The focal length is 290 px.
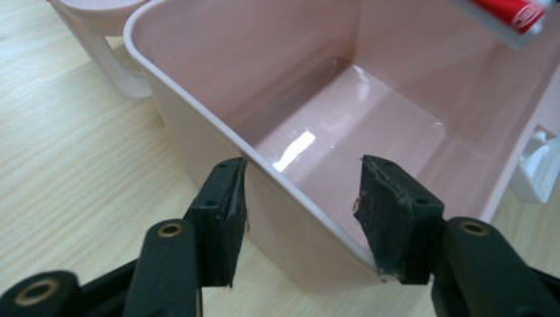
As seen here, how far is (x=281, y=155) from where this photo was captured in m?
0.239

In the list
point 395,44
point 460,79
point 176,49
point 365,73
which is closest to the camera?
point 176,49

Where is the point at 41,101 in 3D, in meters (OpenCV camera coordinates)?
(-0.207, -0.050, 0.247)

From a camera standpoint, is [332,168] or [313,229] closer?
[313,229]

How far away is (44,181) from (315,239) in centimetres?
22.0

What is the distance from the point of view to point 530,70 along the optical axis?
19.5 cm

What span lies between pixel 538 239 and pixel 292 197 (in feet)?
0.825

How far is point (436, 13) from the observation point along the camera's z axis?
0.227m

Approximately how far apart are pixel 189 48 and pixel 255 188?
98mm

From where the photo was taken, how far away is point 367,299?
193mm

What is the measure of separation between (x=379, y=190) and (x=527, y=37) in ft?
0.619

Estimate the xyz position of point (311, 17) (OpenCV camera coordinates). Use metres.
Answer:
(0.026, -0.118, 0.239)

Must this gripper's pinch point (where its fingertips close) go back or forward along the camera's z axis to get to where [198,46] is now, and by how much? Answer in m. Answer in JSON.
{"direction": "forward", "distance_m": 0.051}

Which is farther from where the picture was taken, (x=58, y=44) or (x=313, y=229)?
(x=58, y=44)

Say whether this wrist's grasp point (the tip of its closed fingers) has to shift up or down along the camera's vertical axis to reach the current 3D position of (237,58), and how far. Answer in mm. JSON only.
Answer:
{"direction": "up", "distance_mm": 77}

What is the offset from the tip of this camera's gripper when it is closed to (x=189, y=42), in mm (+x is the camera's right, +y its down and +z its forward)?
(-59, -71, 44)

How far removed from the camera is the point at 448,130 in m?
0.269

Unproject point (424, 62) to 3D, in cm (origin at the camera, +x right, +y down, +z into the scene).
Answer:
(13.0, -8.7, 25.7)

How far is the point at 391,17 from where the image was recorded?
25.3cm

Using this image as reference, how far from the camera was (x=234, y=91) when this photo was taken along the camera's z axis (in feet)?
0.717

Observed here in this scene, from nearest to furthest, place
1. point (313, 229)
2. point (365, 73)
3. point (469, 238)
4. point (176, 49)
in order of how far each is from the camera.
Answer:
point (469, 238) → point (313, 229) → point (176, 49) → point (365, 73)

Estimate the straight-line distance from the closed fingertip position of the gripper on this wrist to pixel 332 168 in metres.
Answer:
0.130

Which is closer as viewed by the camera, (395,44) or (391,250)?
(391,250)

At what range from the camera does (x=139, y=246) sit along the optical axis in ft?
0.642

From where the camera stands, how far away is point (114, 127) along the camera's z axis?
0.241m

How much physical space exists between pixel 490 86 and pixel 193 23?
0.746ft

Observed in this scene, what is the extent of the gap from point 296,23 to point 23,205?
242mm
